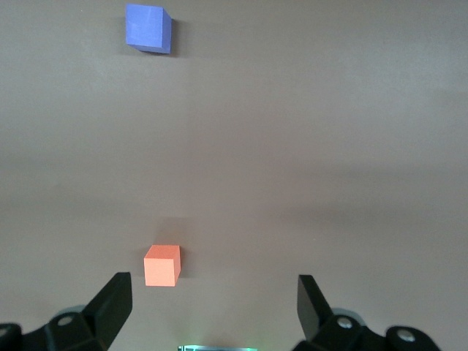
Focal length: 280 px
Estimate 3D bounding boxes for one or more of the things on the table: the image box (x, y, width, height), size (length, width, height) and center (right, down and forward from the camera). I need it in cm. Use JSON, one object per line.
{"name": "blue cube", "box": [126, 4, 46, 49], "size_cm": [6.9, 6.6, 6.1], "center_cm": [-14.1, -24.7, 48.6]}
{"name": "orange cube", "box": [144, 245, 37, 42], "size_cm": [6.7, 6.6, 5.9], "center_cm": [-14.5, 18.5, 59.6]}

